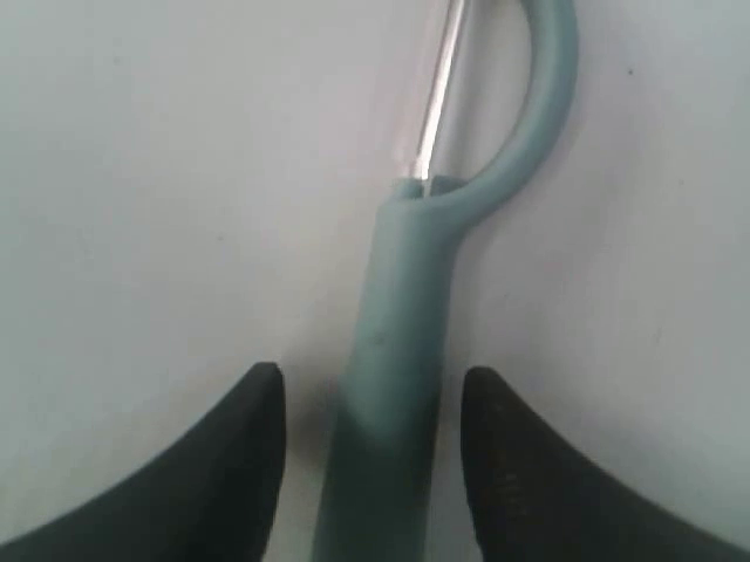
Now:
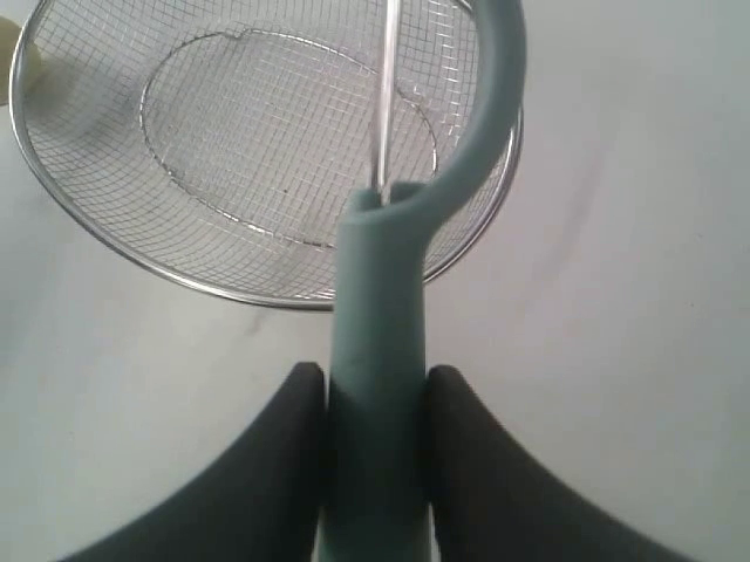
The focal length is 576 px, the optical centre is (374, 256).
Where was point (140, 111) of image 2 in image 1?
out of view
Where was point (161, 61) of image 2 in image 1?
out of view
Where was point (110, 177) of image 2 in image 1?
out of view
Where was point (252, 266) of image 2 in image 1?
out of view
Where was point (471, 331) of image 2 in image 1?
out of view
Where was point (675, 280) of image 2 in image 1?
out of view
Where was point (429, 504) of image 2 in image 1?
on the gripper
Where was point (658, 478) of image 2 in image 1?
out of view
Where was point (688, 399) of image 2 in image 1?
out of view
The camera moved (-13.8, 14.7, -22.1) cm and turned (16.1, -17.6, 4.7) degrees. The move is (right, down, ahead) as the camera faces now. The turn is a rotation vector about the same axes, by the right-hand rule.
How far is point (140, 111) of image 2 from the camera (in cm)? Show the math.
Match in image 1: out of view, so can't triangulate
Depth by eye: about 40.2 cm
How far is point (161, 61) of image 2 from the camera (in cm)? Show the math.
Match in image 1: out of view, so can't triangulate
Depth by eye: about 40.4 cm
